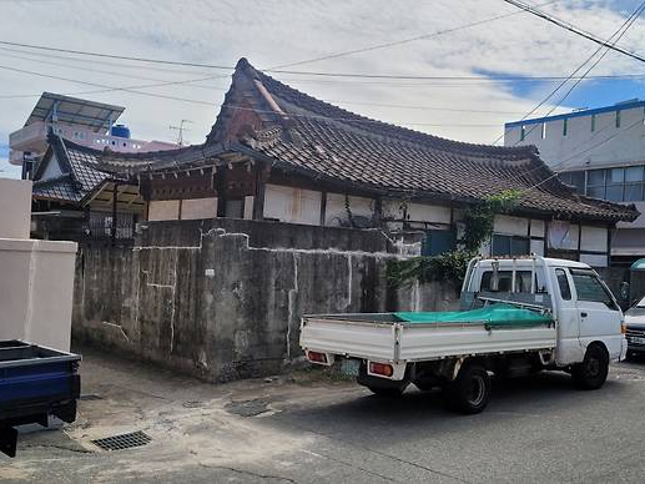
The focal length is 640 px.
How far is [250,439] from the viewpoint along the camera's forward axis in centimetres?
670

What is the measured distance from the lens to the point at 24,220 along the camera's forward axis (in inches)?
417

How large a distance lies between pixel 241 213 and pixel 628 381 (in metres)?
7.55

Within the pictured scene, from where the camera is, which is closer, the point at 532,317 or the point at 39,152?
the point at 532,317

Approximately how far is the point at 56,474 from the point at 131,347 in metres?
5.73

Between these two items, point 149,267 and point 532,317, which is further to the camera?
point 149,267

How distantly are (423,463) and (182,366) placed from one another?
504 cm

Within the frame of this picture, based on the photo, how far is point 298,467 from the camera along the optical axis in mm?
5760

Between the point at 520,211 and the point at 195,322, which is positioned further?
the point at 520,211

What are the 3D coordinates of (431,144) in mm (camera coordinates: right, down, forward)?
(3227, -2911, 18890)

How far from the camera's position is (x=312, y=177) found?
12.0 meters

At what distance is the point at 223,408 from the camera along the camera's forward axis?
8032mm

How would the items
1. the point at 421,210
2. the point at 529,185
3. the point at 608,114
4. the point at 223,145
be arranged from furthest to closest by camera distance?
the point at 608,114 > the point at 529,185 > the point at 421,210 > the point at 223,145

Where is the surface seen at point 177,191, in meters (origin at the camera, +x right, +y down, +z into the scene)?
(-3.30, -1.15, 14.71)

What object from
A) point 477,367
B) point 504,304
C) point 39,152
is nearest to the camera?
point 477,367

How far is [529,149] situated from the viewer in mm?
21595

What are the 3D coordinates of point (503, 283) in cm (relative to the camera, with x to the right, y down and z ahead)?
(273, 63, 957)

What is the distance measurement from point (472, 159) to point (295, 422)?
14058 millimetres

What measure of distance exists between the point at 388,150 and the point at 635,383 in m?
8.79

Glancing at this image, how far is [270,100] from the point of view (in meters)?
14.7

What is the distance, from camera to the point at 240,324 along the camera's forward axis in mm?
9490

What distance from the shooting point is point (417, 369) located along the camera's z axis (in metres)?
7.29

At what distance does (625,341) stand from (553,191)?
10.6m
